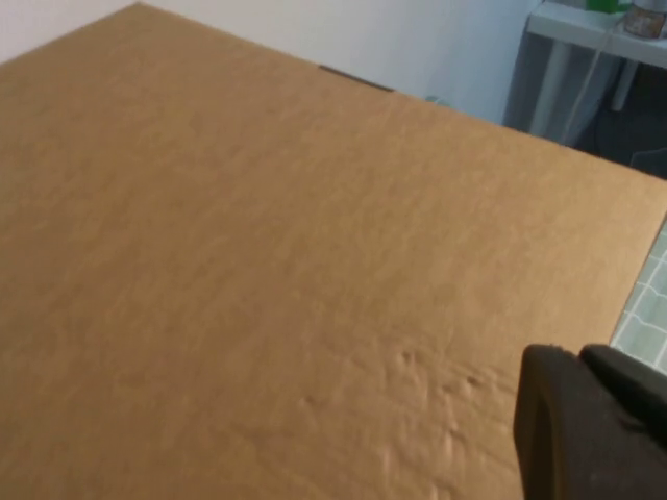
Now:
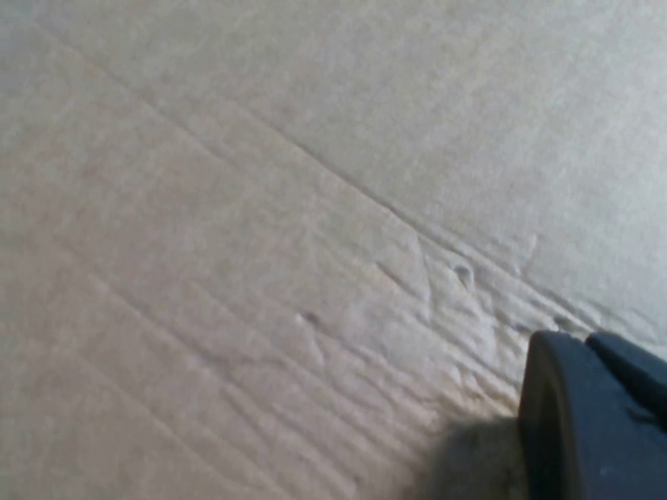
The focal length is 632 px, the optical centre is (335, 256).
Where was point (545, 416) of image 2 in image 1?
on the gripper
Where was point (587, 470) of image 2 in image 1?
on the gripper
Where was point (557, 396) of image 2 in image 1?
on the gripper
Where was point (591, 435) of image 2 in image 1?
on the gripper
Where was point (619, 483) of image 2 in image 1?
on the gripper
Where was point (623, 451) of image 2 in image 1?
on the gripper
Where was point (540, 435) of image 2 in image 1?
on the gripper
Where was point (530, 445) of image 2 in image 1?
on the gripper
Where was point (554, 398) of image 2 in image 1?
on the gripper
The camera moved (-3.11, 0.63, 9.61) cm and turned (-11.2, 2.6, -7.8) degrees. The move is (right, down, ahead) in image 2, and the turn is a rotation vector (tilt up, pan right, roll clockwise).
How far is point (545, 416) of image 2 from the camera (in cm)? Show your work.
Same point in image 1: it moves with the camera, so can't triangulate
Estimated depth ~ 10.1 cm
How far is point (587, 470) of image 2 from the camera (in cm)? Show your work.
Same point in image 1: it moves with the camera, so can't triangulate
Estimated depth ~ 7.4 cm
